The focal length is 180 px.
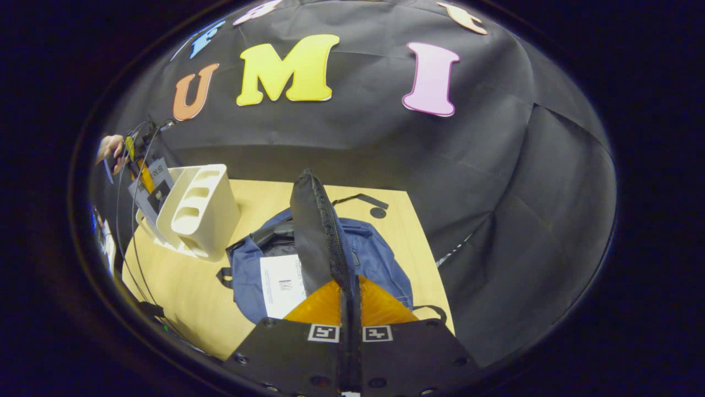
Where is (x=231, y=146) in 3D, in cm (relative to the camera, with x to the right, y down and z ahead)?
(-46.1, -30.5, 55.2)

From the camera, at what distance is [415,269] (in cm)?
43.5

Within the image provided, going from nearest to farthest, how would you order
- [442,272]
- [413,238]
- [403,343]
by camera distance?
[403,343]
[413,238]
[442,272]

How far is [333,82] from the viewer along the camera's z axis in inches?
15.53

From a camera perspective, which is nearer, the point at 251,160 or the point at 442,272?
the point at 251,160

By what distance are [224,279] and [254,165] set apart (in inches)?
19.35

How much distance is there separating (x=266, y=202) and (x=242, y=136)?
0.305 metres

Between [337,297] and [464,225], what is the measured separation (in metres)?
0.833

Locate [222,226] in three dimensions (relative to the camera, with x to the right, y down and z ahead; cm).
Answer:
(-34.0, 3.4, 40.0)

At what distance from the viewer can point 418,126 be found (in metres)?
0.464

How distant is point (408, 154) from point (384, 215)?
0.820 feet

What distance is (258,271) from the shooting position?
0.363 m

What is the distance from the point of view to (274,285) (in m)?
0.345

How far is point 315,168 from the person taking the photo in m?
0.627

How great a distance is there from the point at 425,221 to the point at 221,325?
33.45 inches

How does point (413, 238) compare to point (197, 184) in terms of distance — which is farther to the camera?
point (413, 238)

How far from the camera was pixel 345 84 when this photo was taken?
1.297 ft

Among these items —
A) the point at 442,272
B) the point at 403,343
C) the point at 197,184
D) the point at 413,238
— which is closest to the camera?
the point at 403,343

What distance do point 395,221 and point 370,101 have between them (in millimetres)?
435

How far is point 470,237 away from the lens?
79.2cm

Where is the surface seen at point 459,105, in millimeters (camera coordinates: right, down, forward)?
(328, -373, 369)

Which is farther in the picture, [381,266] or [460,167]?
[460,167]

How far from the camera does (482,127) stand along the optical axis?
0.403m
